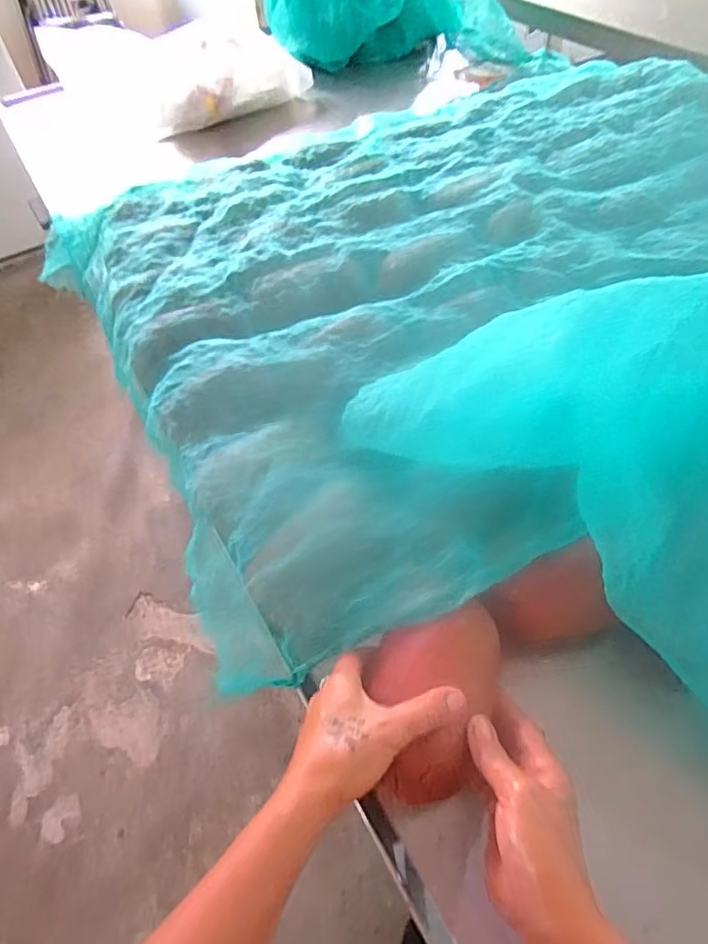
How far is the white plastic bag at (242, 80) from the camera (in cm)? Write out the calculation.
Edge pixels: (154, 119), (310, 69)
True size ≈ 34.2 cm
Size in pixels = √((310 − 154)² + (119 − 69)²) = 164 px
Focal length ≈ 520 px
Depth = focal length × true size ÷ size in pixels = 520 × 34.2 ÷ 164 = 108.4 cm
